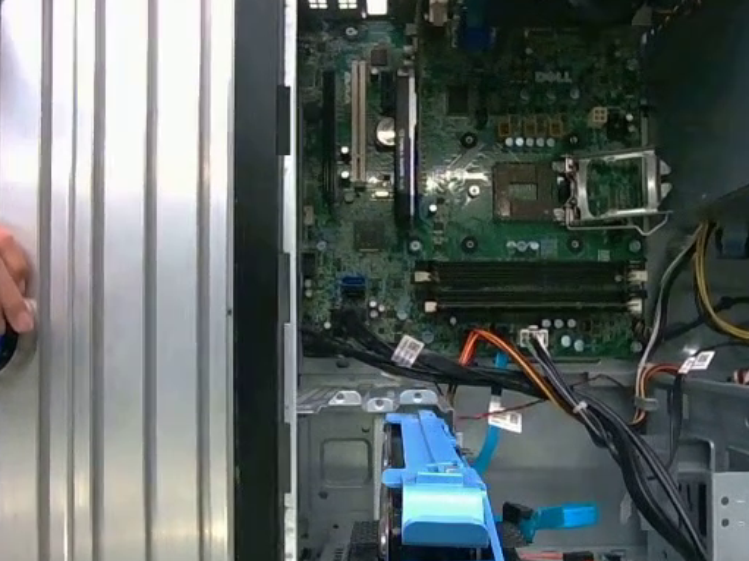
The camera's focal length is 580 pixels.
the square chip at pixel (522,186) measured width: 0.043m.
the square chip at pixel (522,186) depth value: 0.413m.
